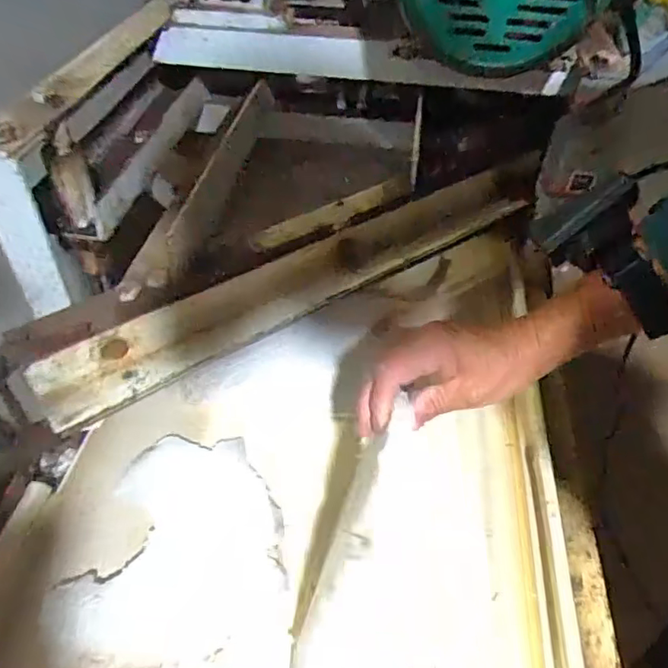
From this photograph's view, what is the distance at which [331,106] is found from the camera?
0.663 m

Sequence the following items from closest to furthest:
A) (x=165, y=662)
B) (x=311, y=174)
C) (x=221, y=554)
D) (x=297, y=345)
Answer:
(x=165, y=662)
(x=221, y=554)
(x=297, y=345)
(x=311, y=174)

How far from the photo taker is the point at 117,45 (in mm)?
515

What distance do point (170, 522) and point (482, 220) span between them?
16.51 inches

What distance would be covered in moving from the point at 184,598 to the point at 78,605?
2.79 inches

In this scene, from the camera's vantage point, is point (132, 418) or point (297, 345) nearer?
point (132, 418)

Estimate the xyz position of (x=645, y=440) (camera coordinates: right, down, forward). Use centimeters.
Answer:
(28.1, 9.6, 50.4)

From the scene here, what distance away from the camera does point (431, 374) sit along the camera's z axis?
374 millimetres

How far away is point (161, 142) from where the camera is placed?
23.21 inches

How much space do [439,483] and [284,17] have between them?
483mm

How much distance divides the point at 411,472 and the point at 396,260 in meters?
0.206

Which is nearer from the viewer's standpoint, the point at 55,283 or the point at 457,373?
the point at 457,373

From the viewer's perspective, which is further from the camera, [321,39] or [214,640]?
[321,39]

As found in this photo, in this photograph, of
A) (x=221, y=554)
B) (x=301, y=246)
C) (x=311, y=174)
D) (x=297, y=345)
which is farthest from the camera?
(x=311, y=174)

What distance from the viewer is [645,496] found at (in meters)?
0.512

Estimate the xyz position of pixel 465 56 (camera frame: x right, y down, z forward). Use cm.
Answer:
(10.5, -22.2, 44.8)

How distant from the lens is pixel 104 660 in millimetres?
362

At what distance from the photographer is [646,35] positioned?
464 millimetres

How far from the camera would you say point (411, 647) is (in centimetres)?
38.9

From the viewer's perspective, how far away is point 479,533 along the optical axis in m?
0.430

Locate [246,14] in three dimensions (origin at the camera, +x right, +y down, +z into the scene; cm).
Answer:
(-8.8, -32.0, 56.1)

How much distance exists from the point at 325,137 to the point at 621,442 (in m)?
0.487

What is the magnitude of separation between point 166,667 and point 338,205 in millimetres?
399
